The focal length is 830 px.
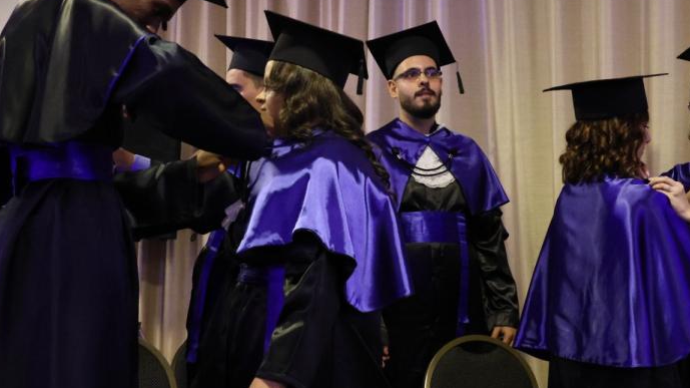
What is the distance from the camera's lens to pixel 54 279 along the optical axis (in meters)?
1.95

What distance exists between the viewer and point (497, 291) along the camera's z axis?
3971 mm

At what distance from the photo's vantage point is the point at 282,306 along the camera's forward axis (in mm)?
2201

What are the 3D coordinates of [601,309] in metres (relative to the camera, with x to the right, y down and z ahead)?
(0.99, 0.44, 3.15)

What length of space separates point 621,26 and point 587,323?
197 cm

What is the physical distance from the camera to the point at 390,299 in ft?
7.61

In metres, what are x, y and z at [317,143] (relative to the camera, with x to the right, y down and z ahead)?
(-0.08, -0.14, 2.39)

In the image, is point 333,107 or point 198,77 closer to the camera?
point 198,77

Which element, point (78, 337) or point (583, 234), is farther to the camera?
point (583, 234)

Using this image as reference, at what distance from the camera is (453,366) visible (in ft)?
9.99

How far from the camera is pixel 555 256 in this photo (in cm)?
338

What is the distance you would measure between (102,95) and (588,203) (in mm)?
2023

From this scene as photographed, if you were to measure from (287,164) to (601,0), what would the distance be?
278cm

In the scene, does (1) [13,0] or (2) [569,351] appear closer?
(2) [569,351]

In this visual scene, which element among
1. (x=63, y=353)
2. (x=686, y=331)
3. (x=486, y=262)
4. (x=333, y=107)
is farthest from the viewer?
(x=486, y=262)

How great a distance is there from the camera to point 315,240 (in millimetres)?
2228

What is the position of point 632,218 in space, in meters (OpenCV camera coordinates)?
(1.11, 0.09, 3.14)

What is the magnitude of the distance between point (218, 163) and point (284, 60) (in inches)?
15.6

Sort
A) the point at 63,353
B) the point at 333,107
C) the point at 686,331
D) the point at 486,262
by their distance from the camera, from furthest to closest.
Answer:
the point at 486,262, the point at 686,331, the point at 333,107, the point at 63,353

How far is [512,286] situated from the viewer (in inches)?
157

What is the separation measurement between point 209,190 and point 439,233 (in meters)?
1.41

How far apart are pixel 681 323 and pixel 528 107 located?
1.94 metres

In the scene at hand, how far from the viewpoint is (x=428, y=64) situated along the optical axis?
4.17 m
